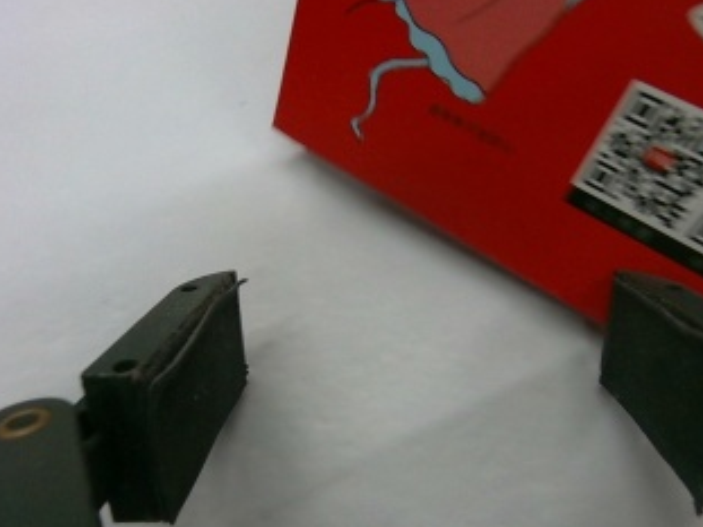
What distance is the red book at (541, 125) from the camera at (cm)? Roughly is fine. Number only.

9

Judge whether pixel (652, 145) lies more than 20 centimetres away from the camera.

no

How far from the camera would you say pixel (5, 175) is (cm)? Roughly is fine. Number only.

13

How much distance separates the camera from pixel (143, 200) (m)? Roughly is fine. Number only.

0.13

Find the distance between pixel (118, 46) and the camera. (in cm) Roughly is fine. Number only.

16

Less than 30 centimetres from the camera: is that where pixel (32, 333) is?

yes

